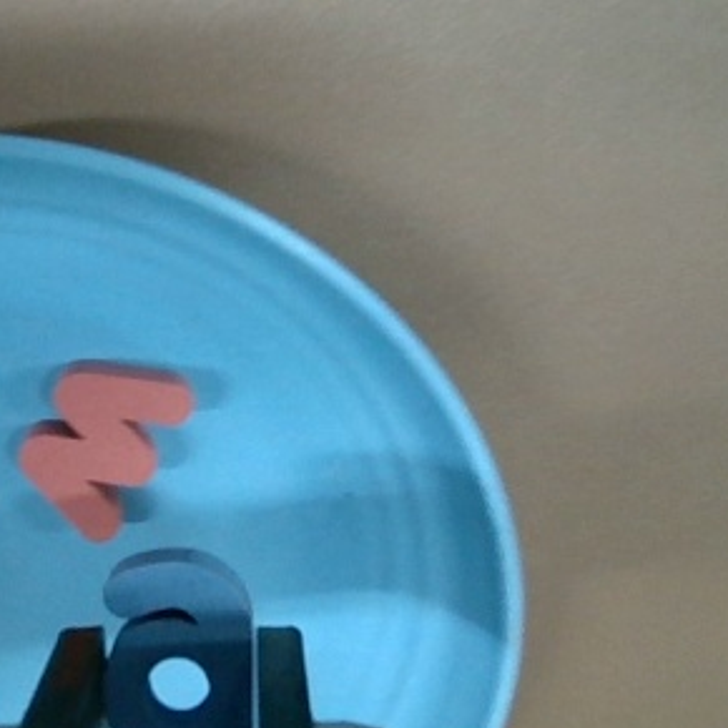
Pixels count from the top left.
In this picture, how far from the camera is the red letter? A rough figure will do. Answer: 7 inches
